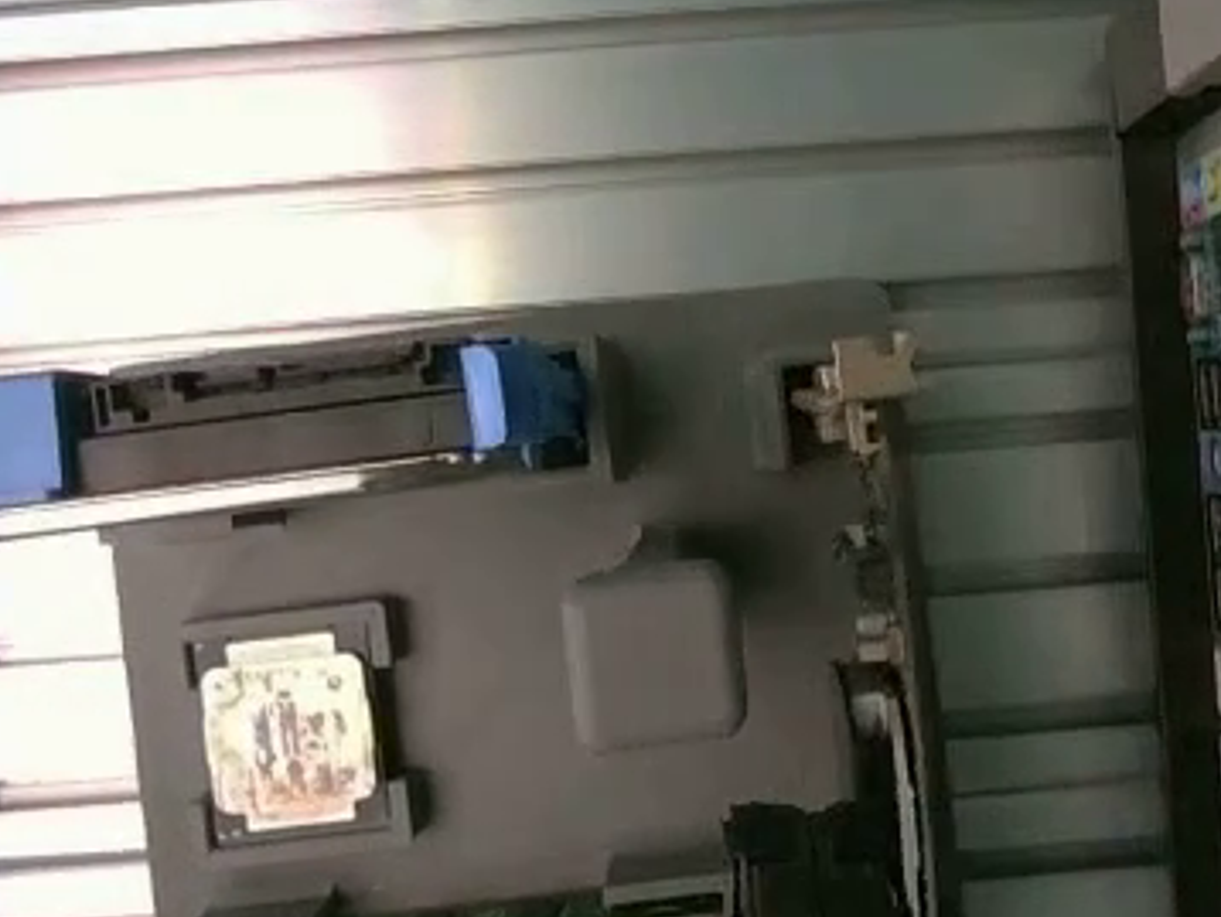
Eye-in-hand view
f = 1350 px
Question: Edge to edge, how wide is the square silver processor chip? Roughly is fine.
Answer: 43mm

